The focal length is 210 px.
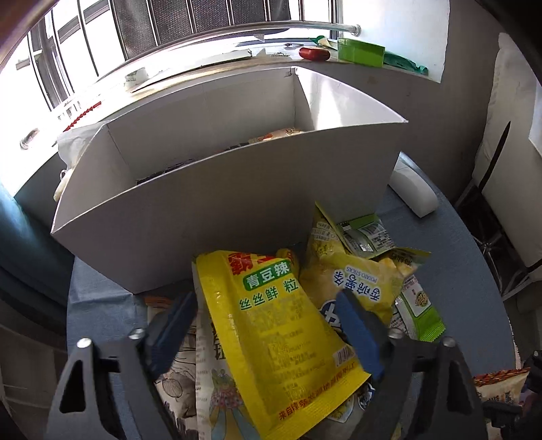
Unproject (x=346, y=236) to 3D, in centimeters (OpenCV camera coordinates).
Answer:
(7.7, 0.2, 19.0)

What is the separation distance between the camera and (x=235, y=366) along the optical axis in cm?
8.2

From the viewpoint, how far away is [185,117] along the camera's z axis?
23.8 cm

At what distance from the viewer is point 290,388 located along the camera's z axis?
0.082 meters

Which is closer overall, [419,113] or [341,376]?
[341,376]

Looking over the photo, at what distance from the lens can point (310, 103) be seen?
0.236 m

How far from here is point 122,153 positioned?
0.238m

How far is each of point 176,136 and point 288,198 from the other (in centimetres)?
21.7

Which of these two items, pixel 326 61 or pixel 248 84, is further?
pixel 326 61

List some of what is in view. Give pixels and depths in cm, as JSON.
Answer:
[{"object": "yellow bean-snack bag", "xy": [271, 338], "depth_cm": 9.4}, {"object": "yellow potato-stick bag", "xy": [358, 281], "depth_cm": 11.3}, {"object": "open white box", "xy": [220, 202], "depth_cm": 12.6}]

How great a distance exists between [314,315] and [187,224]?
96mm

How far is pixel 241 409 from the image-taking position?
0.075m

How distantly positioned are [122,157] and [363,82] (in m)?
0.459

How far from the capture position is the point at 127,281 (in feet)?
0.529

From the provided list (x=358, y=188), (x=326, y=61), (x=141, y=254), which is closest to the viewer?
(x=141, y=254)

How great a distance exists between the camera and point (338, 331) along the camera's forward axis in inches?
4.19

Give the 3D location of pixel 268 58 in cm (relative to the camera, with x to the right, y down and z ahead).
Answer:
(0.3, -33.0, 28.8)

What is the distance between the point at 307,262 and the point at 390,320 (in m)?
0.070
